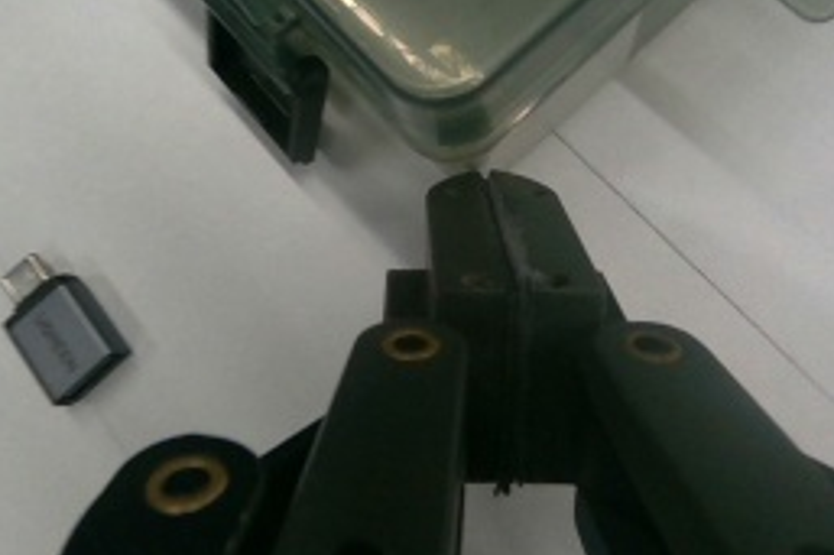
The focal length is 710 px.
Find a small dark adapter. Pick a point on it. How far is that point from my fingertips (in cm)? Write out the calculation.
Where the fingertips would meet: pixel (476, 238), depth ≈ 11.2 cm
Small dark adapter: pixel (60, 329), depth ≈ 12.2 cm
Ahead = object depth - fingertip depth = 12.2 - 11.2 = 1.0 cm
Right of the fingertips ≈ -7.1 cm
Down from the fingertips ≈ 1.6 cm
Distance = sqrt(ahead^2 + right^2 + down^2) = sqrt(1.0^2 + (-7.1)^2 + 1.6^2) = 7.3 cm
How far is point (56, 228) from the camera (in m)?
0.135
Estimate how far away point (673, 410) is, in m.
0.062
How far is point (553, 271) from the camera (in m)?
0.078
